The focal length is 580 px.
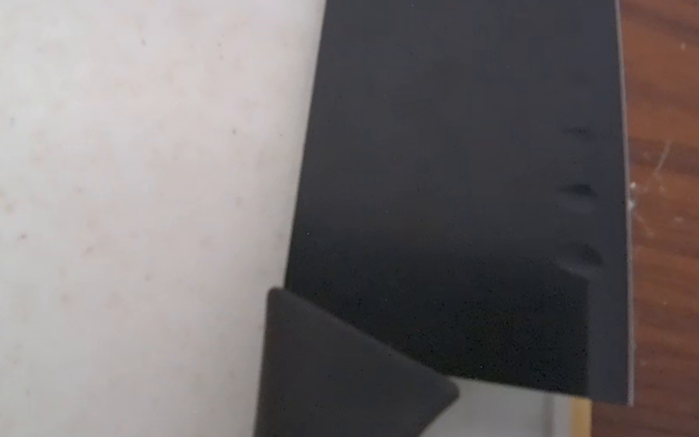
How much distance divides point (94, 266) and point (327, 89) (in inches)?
2.30

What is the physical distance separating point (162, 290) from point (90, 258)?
0.015m

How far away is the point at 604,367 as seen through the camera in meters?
0.118

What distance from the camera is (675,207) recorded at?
14.3 cm

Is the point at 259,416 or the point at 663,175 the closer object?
the point at 259,416

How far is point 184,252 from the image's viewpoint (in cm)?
11.3

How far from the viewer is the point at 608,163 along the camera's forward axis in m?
0.131

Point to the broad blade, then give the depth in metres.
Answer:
[463, 28], 0.134 metres

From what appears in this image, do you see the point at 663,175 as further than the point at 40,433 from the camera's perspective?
Yes

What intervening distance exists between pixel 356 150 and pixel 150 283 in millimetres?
48

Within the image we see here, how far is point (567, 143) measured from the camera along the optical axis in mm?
130

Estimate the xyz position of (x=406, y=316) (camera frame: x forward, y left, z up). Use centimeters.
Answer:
(11.1, -1.0, -1.8)

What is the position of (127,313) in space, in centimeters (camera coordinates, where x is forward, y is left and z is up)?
(10.7, 4.3, -1.7)

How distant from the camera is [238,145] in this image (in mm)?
123

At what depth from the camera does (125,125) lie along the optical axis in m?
0.120

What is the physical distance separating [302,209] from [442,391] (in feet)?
0.138

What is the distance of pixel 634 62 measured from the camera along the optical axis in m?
0.154

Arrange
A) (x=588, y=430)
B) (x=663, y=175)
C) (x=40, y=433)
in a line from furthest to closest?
(x=663, y=175) > (x=588, y=430) > (x=40, y=433)
